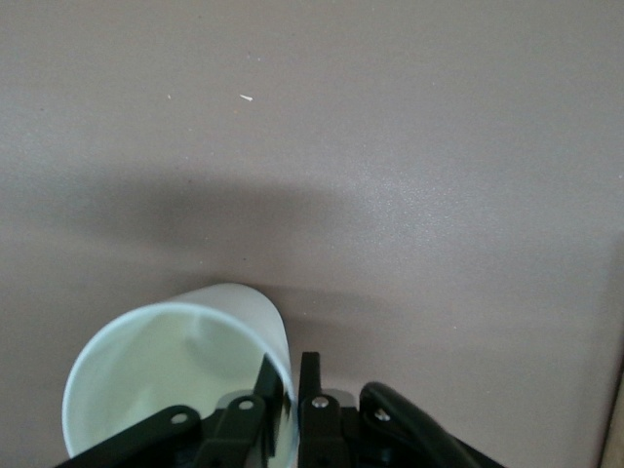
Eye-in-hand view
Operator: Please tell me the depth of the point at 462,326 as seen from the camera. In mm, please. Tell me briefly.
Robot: Along the camera's viewing axis, the point at 462,326 is 202 millimetres out.
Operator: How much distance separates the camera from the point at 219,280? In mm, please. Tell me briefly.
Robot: The point at 219,280 appears at a camera distance of 197 millimetres.
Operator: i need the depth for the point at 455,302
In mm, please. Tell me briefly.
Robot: Measured from the camera, the point at 455,302 is 201 millimetres away.
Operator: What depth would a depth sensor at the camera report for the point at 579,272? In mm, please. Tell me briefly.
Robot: The distance between the lens and the point at 579,272 is 202 millimetres.
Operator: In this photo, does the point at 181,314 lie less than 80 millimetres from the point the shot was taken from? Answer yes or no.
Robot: No
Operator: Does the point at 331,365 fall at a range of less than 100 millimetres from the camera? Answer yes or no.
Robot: No
